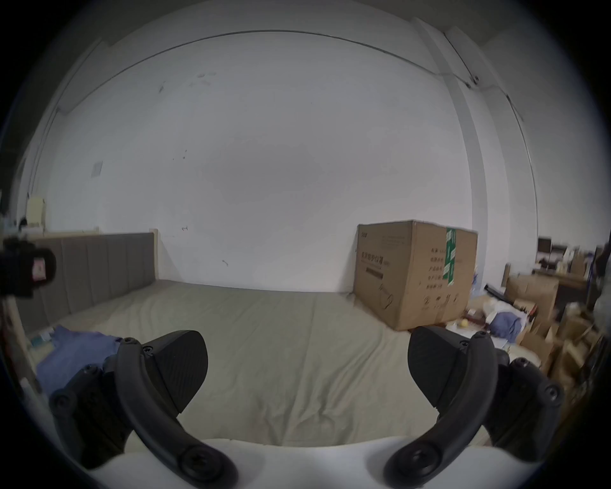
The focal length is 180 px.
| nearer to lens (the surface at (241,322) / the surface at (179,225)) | the surface at (241,322) |
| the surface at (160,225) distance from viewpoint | 109.5 centimetres |
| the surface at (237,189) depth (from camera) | 115.4 centimetres |
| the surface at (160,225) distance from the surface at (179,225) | 19.3 centimetres |
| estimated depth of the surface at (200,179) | 111.5 centimetres |
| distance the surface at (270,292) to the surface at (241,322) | 43.6 centimetres |
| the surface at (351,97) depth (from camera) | 118.1 centimetres |
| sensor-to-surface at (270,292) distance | 114.0 centimetres |
